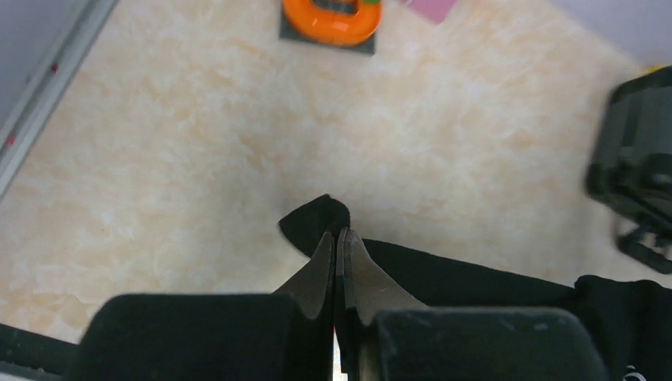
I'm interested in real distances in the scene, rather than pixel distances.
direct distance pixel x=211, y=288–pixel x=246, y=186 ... 123 millimetres
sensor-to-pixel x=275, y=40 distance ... 431 millimetres
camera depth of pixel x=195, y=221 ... 391 millimetres
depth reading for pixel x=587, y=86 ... 576 millimetres
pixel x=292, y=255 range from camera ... 418 millimetres
